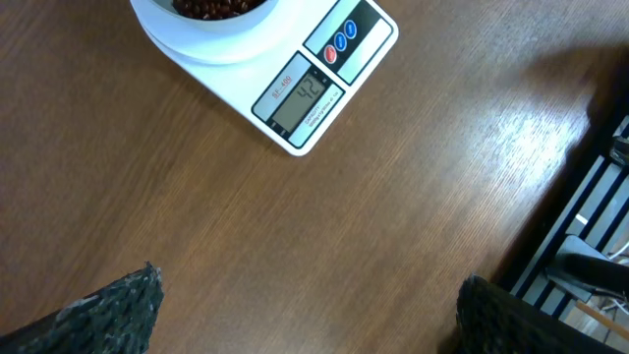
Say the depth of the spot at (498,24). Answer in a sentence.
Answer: The estimated depth of the spot at (498,24) from the camera is 31 centimetres.
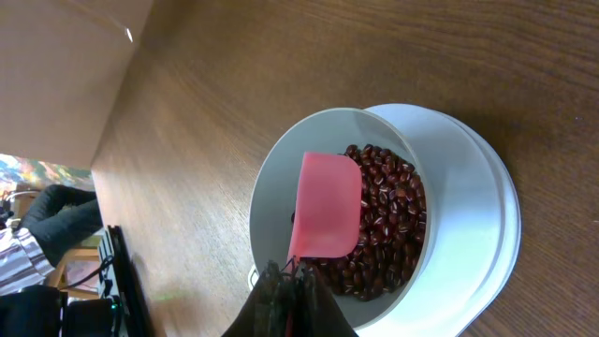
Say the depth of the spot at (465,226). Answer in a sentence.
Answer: The estimated depth of the spot at (465,226) from the camera is 16 centimetres.
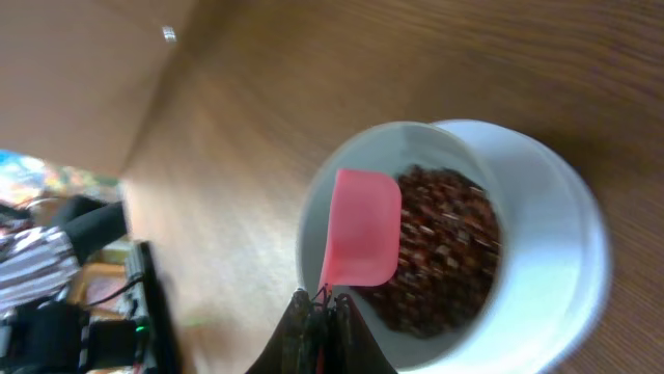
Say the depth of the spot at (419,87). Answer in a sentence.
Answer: The estimated depth of the spot at (419,87) from the camera is 28 centimetres.
